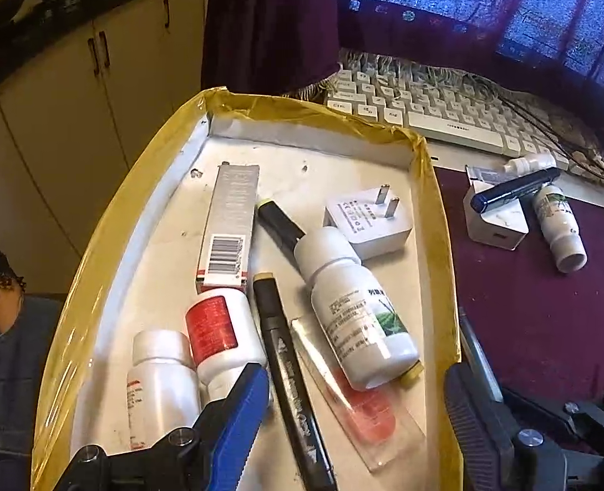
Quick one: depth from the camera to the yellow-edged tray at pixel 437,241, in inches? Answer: 7.6 inches
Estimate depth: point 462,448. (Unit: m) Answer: 0.079 metres
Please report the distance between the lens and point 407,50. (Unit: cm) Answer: 30.2 centimetres
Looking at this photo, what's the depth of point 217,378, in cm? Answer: 13.6 centimetres
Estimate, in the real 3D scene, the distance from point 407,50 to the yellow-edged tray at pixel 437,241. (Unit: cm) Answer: 23.1 centimetres
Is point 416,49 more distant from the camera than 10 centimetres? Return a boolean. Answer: true
